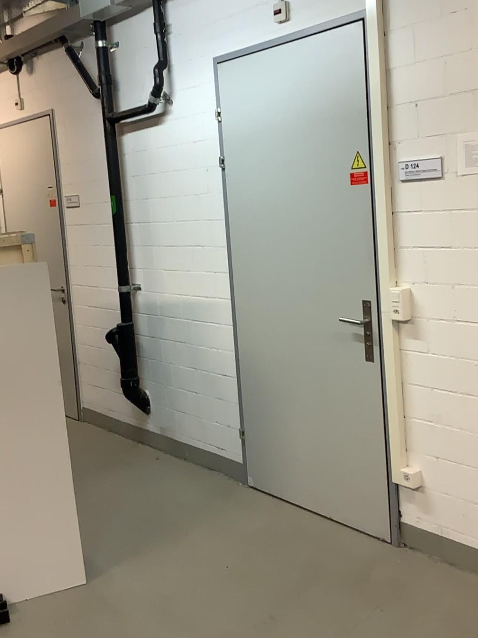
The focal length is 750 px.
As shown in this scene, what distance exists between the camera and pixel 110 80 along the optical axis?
15.7ft

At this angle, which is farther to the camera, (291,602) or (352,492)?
(352,492)

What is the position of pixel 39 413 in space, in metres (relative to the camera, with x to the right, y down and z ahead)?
(-0.86, 0.41, 3.31)

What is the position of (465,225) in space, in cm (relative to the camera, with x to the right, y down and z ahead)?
(88, -36, 289)

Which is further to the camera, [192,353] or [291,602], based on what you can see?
[192,353]

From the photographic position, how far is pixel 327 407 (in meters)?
3.65

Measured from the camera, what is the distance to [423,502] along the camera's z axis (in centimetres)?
329

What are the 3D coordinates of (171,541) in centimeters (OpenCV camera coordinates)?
(-32, 104, 363)

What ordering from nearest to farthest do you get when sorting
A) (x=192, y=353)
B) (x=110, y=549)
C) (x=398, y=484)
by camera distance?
1. (x=398, y=484)
2. (x=110, y=549)
3. (x=192, y=353)

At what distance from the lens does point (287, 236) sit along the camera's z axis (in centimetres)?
369

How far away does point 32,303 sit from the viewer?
3.30 metres

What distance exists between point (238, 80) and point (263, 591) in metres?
2.42

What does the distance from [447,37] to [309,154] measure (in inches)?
34.6

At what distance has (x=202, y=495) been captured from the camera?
13.7ft

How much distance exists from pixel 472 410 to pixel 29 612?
6.38ft

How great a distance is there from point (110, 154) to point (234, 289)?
56.8 inches

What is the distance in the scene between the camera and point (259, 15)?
11.8 ft

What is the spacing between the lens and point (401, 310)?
3.21 m

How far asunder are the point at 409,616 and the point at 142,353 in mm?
2633

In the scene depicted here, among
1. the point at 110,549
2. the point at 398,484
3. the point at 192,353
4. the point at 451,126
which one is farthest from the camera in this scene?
the point at 192,353

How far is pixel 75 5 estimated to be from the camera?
4.51 metres

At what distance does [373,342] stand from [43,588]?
173cm

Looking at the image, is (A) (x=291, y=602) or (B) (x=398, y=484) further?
(B) (x=398, y=484)
